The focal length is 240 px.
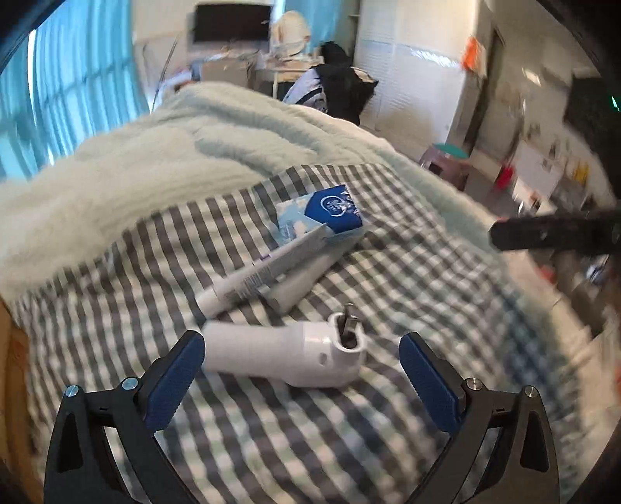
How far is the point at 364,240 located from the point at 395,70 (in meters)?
2.57

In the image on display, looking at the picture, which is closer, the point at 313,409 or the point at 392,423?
the point at 392,423

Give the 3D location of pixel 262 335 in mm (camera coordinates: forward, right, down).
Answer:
(138, -23, 42)

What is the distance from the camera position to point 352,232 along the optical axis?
207 millimetres

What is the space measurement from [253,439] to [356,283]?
14.6 cm

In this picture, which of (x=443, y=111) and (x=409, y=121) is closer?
(x=443, y=111)

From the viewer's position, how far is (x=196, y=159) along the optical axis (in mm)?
291

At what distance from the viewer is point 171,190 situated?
0.21 metres

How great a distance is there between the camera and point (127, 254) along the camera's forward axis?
7.01 inches

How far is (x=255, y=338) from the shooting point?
136mm

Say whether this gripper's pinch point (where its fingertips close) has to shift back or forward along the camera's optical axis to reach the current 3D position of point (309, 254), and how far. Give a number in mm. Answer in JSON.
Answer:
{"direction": "forward", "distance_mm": 70}

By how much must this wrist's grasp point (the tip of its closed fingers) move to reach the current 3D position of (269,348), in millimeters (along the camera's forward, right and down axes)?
(1, -18, 13)

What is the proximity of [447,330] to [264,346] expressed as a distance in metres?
0.14

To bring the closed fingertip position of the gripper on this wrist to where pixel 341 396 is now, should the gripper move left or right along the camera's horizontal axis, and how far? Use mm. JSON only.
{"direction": "right", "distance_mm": 25}

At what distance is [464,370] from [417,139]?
8.084ft

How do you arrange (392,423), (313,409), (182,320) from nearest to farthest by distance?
(392,423), (313,409), (182,320)

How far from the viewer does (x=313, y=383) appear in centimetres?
12.9

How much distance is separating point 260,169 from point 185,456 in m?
0.28

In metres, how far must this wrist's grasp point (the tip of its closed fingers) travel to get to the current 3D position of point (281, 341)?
0.01

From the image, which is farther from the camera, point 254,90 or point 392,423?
point 254,90

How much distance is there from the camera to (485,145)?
209.5 cm

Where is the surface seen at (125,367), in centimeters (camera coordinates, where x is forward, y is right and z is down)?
(13.3, -13.3, 7.7)

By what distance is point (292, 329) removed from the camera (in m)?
0.14

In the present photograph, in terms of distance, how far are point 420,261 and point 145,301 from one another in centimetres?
25.5

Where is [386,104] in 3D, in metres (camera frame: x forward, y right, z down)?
(1.992, 0.901, -1.703)

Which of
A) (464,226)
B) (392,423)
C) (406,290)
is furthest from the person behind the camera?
(464,226)

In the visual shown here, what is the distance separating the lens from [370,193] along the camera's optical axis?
0.904 ft
